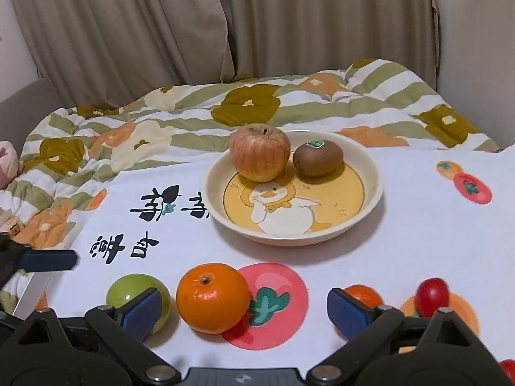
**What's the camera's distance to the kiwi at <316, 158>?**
The depth is 30.1cm.

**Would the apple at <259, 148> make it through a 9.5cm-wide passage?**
yes

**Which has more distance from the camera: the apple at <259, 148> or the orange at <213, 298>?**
The apple.

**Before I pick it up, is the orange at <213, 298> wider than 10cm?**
no

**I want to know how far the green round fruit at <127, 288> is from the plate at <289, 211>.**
It comes to 17.8cm.

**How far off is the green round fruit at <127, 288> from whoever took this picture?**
Close to 20.3cm.

